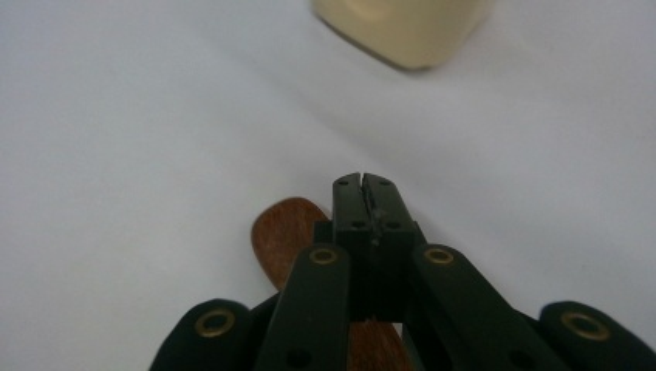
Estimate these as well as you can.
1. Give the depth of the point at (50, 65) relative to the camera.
Estimated at 161mm.
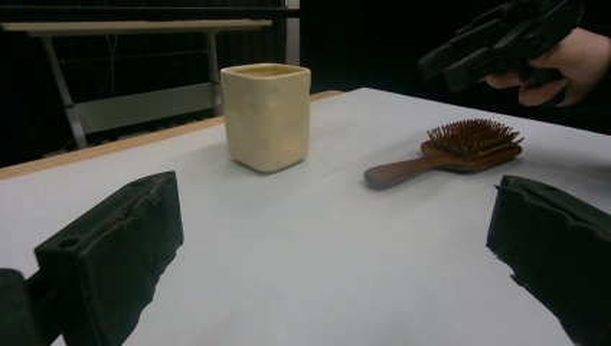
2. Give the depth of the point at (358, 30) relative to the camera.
Estimated at 1266mm.
